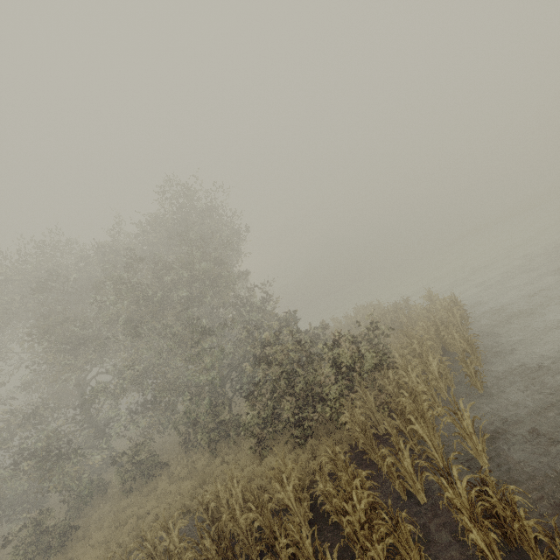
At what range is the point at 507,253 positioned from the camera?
87.0 ft

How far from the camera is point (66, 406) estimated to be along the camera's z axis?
54.1 ft

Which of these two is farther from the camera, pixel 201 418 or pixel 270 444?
pixel 201 418

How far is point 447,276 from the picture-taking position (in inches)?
1174

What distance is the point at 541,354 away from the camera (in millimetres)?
9945

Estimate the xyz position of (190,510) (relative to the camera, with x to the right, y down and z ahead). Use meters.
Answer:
(-3.66, 9.42, 11.44)

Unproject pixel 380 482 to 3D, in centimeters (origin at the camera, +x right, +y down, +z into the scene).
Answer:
(287, 580, 802)

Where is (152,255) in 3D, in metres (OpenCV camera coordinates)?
(-8.54, -1.67, 18.78)

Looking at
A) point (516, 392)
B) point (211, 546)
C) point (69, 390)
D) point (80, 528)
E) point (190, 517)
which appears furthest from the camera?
point (69, 390)

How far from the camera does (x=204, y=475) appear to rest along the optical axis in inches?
485

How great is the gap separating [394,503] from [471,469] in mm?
2115

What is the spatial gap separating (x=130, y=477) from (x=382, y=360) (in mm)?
15464

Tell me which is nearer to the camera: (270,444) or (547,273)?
(270,444)

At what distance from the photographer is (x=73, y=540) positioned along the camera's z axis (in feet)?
42.6

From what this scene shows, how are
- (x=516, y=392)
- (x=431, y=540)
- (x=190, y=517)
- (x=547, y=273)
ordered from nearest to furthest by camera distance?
(x=431, y=540) < (x=516, y=392) < (x=190, y=517) < (x=547, y=273)

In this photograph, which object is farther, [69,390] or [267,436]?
[69,390]

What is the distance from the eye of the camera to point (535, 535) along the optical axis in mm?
4293

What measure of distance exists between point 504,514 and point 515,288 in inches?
653
